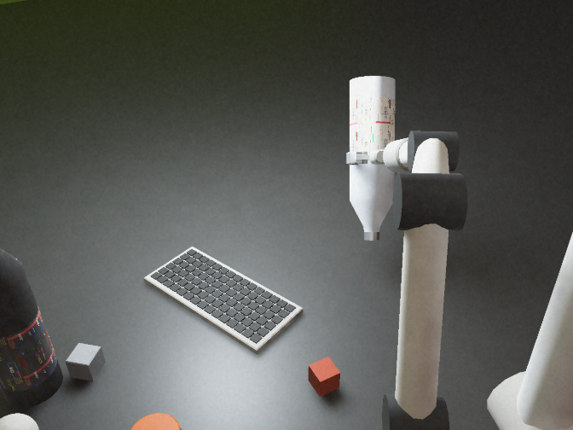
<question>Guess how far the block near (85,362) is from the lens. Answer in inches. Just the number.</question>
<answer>34.8</answer>
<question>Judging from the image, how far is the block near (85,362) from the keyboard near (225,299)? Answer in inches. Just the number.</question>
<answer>10.5</answer>
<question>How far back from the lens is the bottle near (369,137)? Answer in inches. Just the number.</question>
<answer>40.2</answer>
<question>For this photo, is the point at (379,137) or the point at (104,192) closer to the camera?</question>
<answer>point at (379,137)</answer>
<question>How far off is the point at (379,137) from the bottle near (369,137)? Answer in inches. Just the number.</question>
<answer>0.7</answer>
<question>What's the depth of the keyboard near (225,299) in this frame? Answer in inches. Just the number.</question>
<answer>40.7</answer>
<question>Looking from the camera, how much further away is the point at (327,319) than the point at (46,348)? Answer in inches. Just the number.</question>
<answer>6.5</answer>
